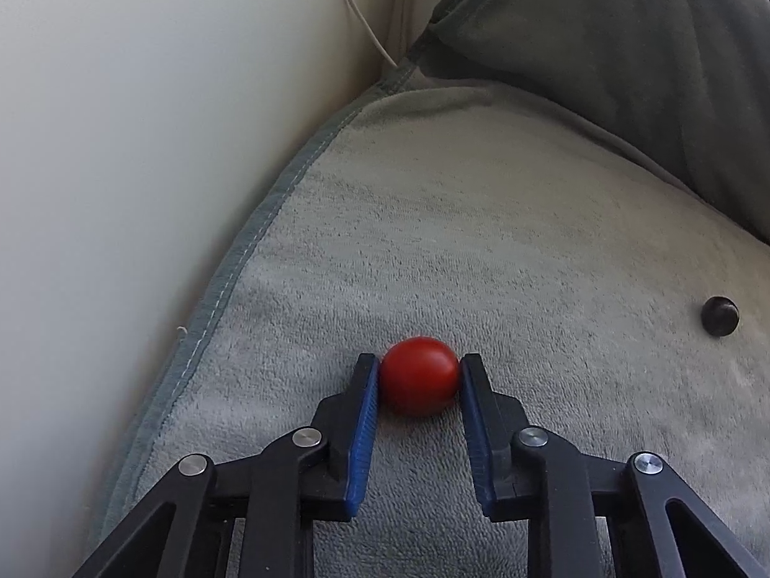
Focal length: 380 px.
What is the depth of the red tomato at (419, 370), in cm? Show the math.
Physical span ~ 2.5 cm
Endpoints: (419, 336), (419, 417)
Span in the image = 417 - 336 = 81 px
Depth = focal length * physical span / span in the image = 380 * 2.5 / 81 = 11.7 cm
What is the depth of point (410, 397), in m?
0.107
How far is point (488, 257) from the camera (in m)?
0.165
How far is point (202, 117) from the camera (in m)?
0.100
